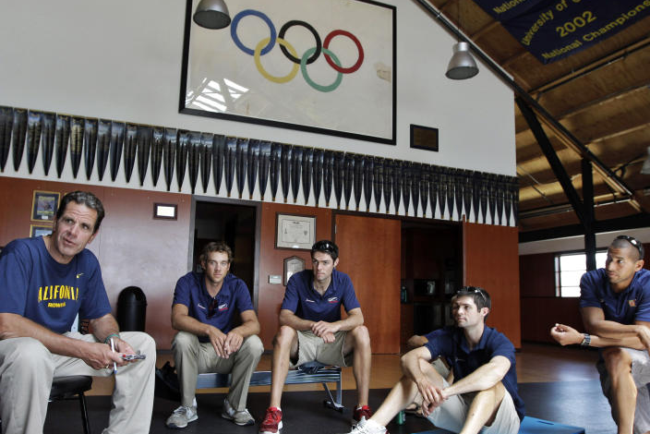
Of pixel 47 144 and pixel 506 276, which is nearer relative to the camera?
pixel 47 144

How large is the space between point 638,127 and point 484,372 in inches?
307

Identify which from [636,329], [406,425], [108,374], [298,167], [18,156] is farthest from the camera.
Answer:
[298,167]

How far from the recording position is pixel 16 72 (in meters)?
5.52

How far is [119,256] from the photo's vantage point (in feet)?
18.6

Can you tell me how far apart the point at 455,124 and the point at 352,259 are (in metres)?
2.78

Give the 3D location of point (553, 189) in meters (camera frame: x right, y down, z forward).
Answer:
(4.74, -0.56, 10.77)

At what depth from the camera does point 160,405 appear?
335cm

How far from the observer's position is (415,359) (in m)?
2.43

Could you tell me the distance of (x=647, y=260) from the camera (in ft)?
30.4

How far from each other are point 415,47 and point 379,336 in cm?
439

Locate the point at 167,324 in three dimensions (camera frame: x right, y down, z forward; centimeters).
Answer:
(-186, 127, 577)

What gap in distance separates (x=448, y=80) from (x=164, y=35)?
427cm

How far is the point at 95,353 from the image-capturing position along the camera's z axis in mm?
1719

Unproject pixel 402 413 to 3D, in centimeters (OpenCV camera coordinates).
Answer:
(46, 117, 298)

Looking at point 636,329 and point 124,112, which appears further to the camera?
point 124,112

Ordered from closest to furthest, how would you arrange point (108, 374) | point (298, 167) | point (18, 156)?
point (108, 374)
point (18, 156)
point (298, 167)

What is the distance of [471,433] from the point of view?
2177mm

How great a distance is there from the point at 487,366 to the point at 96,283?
1.78 meters

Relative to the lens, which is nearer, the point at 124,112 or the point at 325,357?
the point at 325,357

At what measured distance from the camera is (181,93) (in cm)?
617

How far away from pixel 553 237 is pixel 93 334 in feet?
36.1

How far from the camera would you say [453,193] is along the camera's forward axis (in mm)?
7633
